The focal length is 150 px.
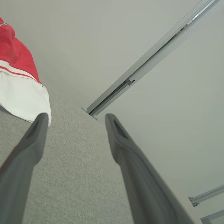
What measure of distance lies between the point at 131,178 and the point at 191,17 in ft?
2.459

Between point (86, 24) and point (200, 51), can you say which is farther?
point (200, 51)

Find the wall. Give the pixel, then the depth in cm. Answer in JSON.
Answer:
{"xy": [194, 93], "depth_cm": 81.0}

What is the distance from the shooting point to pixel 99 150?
0.359 m

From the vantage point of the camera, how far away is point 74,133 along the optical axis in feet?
1.057

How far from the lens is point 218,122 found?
0.912 metres

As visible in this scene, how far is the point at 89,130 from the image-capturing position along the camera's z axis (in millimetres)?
381

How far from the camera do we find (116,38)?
0.630m

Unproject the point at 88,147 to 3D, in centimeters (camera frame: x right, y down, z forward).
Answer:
(-5.0, 7.5, 33.0)

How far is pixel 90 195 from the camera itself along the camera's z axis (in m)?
0.249

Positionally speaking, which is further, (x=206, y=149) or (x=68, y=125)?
(x=206, y=149)

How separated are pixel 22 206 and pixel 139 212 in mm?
48

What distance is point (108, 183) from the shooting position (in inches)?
12.04

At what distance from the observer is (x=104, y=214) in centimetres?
24.8

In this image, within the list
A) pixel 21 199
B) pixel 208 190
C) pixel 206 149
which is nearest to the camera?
pixel 21 199

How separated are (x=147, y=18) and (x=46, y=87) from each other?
486 millimetres

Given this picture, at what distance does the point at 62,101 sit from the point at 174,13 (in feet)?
1.816

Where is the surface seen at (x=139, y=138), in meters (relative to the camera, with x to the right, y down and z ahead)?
(0.157, 0.148, 0.923)
